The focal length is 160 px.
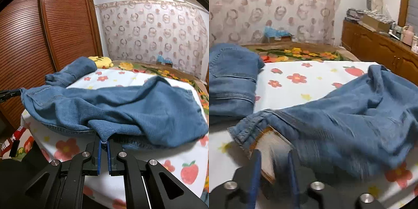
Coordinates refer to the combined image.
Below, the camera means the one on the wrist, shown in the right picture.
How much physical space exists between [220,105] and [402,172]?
337 mm

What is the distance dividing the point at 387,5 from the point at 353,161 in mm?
2348

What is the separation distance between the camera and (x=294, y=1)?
1793mm

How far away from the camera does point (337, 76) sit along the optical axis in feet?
1.617

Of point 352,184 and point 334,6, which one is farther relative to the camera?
point 334,6

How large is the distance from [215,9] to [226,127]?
6.333ft

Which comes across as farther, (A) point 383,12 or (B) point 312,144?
(A) point 383,12

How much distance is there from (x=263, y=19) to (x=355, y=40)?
1208 millimetres

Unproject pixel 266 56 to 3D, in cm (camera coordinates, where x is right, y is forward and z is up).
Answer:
(-34.4, 117.1, 37.2)

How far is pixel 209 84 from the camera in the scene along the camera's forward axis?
263mm

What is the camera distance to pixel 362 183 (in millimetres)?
211

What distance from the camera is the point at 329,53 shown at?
145.0 centimetres

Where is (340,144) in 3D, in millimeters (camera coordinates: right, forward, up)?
(32, 183, -45)

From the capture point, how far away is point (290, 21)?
1.924 metres

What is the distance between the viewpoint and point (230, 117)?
0.258 m

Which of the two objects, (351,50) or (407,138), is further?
(351,50)

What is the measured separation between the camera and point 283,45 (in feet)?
4.628
